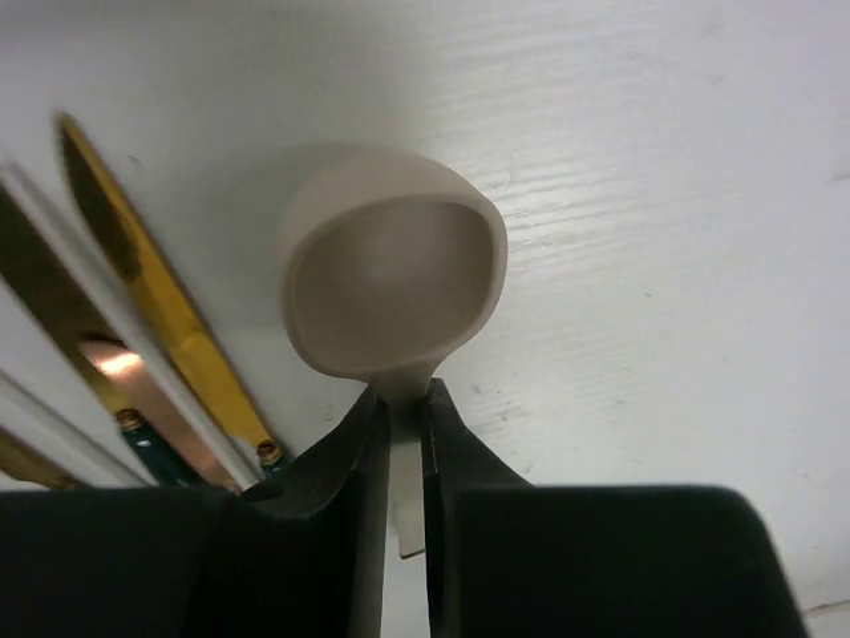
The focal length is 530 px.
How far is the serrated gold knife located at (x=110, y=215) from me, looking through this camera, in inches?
5.2 in
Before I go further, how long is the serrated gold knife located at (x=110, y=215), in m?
0.108 m
